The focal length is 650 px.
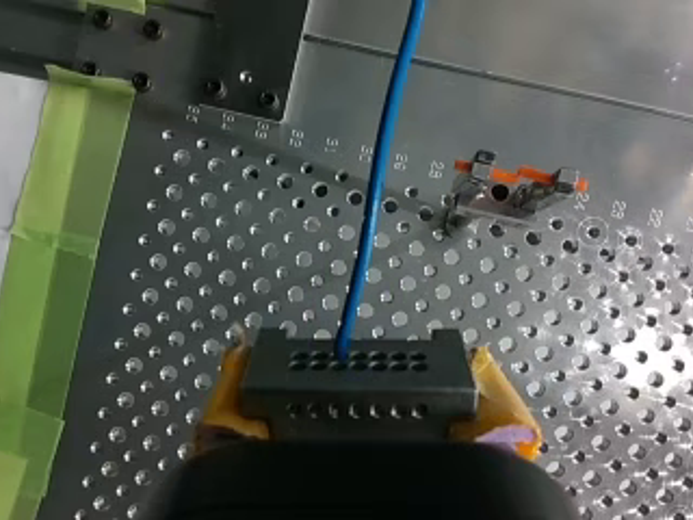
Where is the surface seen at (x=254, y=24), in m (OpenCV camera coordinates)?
(-0.051, -0.129, 0.365)

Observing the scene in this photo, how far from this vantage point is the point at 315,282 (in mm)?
363

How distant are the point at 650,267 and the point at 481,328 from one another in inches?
3.79

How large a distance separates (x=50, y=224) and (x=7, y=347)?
7.4 centimetres

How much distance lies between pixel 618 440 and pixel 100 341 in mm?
292

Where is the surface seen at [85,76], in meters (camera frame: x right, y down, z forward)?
(-0.145, -0.101, 0.367)

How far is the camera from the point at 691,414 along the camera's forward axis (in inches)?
13.80

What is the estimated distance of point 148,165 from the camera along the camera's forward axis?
1.213 ft

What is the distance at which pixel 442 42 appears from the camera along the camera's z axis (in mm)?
362

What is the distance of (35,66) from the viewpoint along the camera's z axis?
0.382 metres

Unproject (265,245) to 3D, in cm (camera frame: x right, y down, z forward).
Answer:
(-4.5, -0.8, 36.5)

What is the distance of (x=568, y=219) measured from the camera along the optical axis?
14.02 inches

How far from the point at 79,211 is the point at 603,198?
11.45 inches

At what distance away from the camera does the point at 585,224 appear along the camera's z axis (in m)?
0.356

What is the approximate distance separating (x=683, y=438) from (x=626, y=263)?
0.099m

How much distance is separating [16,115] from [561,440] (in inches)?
13.97

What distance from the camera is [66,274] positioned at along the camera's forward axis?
37.1cm

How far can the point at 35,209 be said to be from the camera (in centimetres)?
37.3
